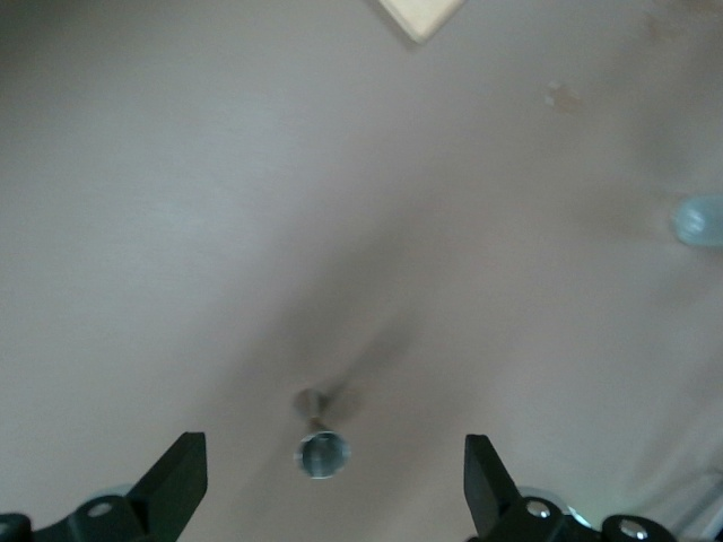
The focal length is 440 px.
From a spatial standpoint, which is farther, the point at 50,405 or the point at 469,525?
the point at 469,525

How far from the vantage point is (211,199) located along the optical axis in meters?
0.468

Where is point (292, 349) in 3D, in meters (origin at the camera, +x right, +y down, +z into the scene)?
(-0.085, 0.086, 0.509)

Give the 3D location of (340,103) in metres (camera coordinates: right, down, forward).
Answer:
(-0.028, -0.193, 0.489)

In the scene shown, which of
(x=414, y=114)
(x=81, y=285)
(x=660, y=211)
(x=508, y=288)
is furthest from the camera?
(x=660, y=211)

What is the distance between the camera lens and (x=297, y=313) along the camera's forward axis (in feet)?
1.658

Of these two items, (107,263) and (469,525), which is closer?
(107,263)

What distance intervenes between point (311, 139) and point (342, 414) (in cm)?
32.7

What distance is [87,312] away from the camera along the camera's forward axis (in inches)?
17.72

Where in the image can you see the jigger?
(322, 453)

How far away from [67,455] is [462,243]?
503 mm

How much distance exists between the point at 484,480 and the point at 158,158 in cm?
44.7

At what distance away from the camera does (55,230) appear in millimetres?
434

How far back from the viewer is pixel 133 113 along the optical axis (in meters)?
0.439

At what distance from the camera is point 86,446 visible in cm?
46.5

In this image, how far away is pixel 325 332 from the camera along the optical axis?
0.516 meters

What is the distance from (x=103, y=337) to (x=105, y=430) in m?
0.104

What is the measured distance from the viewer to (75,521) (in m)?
0.099
